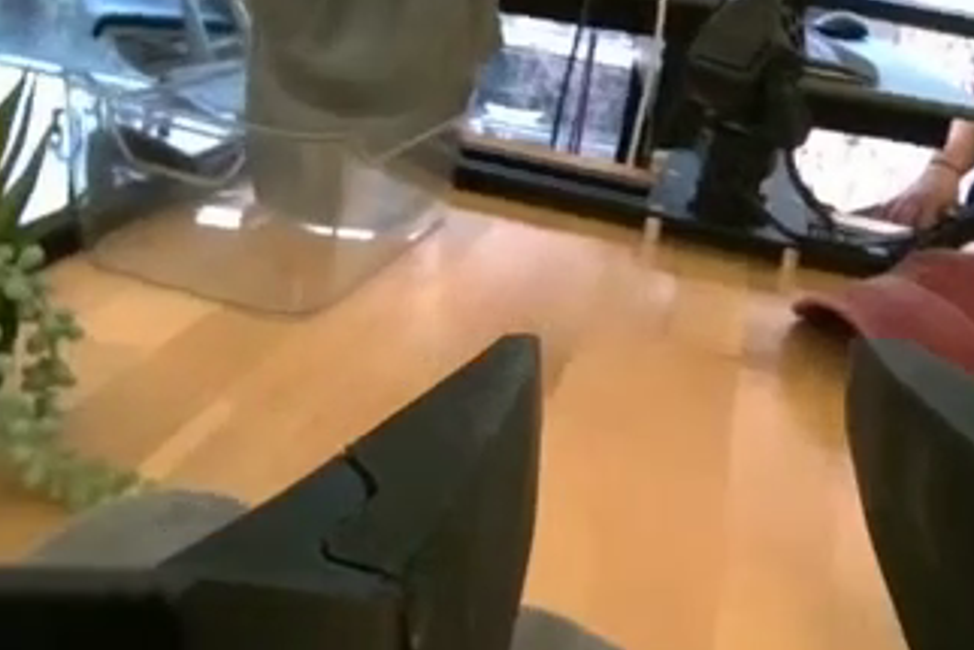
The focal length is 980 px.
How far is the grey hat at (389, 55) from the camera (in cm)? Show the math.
True span ≈ 16.1 cm
Edges: (249, 64), (493, 49)
Span in pixels = sqrt((493 - 249)^2 + (64 - 49)^2) = 244 px
Distance = focal length * true span / span in pixels = 980 * 16.1 / 244 = 64.7 cm
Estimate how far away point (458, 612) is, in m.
0.074
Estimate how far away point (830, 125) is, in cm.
126.9
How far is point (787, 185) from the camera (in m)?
0.823
